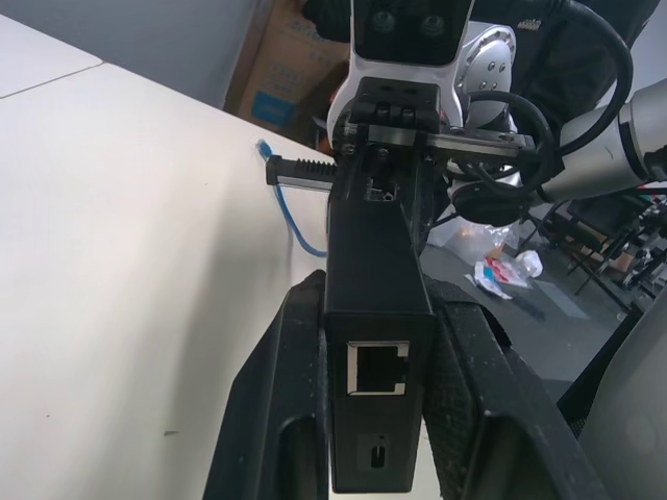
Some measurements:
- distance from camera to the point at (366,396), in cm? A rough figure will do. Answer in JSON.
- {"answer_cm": 8}
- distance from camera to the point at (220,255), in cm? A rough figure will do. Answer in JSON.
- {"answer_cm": 33}
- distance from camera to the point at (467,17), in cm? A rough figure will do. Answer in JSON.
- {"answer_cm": 15}
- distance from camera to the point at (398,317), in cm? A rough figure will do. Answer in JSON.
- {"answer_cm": 7}
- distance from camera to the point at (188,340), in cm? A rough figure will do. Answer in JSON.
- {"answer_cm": 25}
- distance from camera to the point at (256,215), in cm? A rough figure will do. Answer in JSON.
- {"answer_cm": 40}
